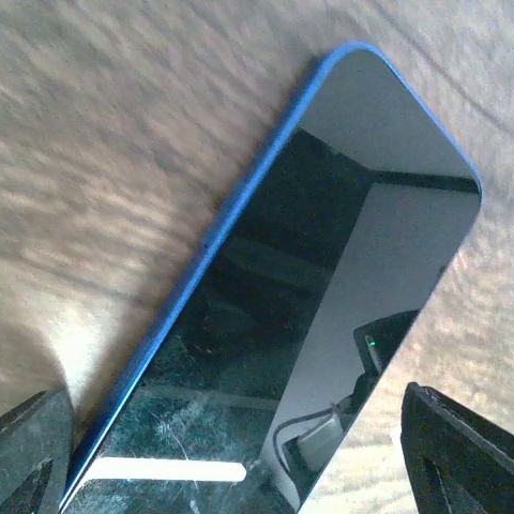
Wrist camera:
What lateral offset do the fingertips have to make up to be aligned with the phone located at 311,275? 2.0 centimetres to the right.
